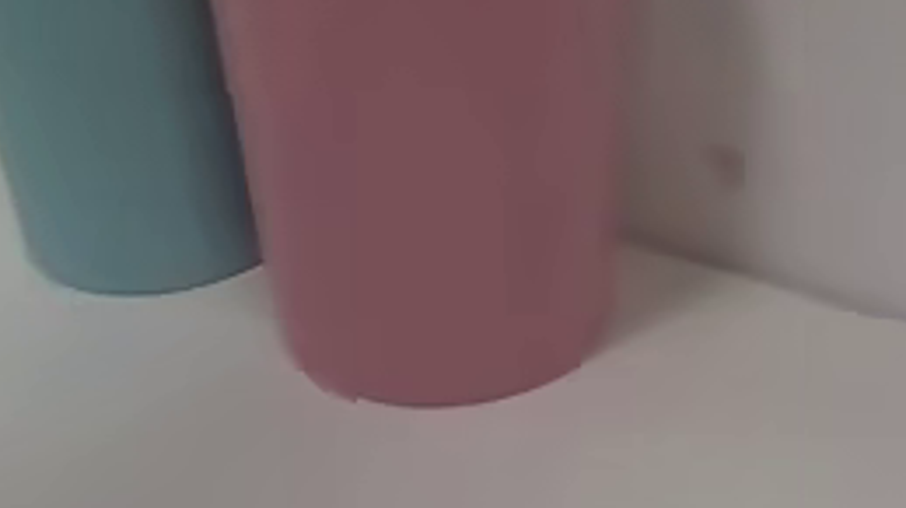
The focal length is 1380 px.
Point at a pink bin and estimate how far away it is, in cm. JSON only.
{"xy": [421, 12], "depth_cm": 45.3}
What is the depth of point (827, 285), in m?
0.58
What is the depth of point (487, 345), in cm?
53.4
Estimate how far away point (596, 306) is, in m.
0.56
